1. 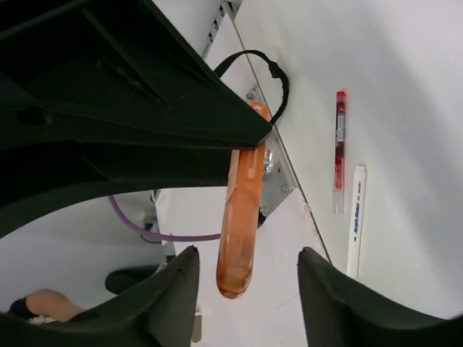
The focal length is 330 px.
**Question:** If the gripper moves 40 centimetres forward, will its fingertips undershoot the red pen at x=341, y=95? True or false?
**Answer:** false

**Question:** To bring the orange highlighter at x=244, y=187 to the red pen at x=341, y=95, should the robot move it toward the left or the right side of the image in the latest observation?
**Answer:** right

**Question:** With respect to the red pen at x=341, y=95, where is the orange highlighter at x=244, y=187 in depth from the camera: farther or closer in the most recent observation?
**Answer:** closer

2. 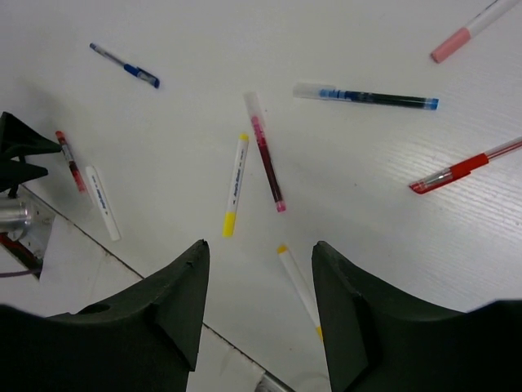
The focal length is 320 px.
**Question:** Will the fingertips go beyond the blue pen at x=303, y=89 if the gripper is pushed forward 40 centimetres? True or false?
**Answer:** true

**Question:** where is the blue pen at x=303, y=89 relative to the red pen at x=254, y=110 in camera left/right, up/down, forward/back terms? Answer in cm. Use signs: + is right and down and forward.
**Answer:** (+5.3, -1.5, -2.5)

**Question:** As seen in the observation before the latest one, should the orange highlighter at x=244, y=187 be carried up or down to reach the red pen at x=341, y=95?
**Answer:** up

